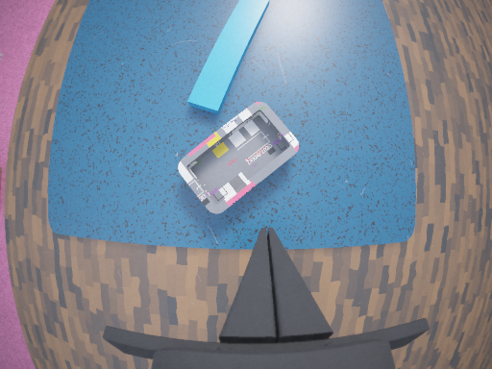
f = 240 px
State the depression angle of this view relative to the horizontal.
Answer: 88 deg.
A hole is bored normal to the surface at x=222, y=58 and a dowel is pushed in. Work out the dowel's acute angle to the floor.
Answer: 90 deg.
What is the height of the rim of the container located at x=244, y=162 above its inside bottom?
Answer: 0.013 meters.
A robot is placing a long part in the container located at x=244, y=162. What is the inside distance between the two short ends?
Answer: 0.070 meters.
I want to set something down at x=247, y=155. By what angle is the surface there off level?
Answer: 0 deg.
